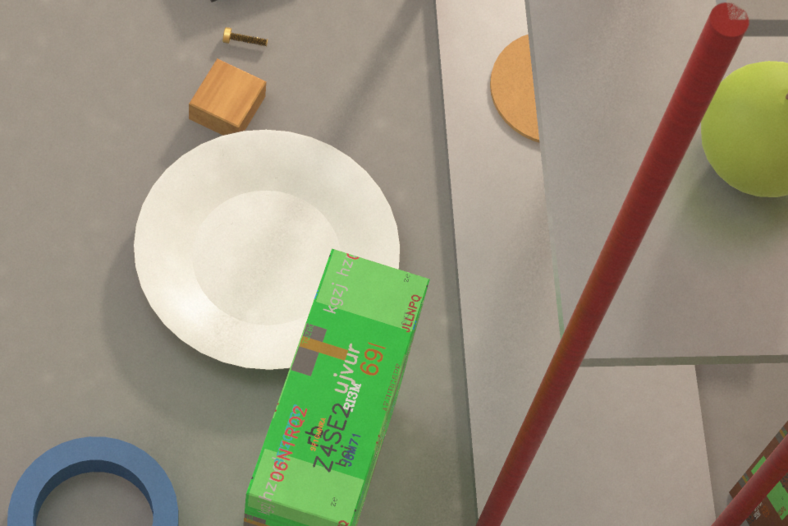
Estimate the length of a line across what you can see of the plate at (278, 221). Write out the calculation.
True size ≈ 18.1 cm
Edges: (165, 325), (350, 157)
Apparent size = √((350 − 165)² + (325 − 157)²) = 250 px
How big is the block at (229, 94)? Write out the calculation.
True size ≈ 4.8 cm
Edges: (212, 130), (241, 70)
Apparent size = √((241 − 212)² + (130 − 70)²) = 67 px
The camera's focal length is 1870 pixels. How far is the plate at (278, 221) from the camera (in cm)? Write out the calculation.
Distance from the camera = focal length × true size ÷ apparent size = 1870 × 18.1 ÷ 250 = 135.4 cm
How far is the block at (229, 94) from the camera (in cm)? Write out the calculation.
Distance from the camera = focal length × true size ÷ apparent size = 1870 × 4.8 ÷ 67 = 134.0 cm
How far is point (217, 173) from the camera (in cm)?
132.0
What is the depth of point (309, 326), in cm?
106.6
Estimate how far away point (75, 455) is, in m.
1.210
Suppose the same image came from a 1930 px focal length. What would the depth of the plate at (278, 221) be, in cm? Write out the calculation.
Distance from the camera = focal length × true size ÷ apparent size = 1930 × 18.1 ÷ 250 = 139.7 cm
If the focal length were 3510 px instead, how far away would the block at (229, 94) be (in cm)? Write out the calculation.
Distance from the camera = focal length × true size ÷ apparent size = 3510 × 4.8 ÷ 67 = 251.5 cm
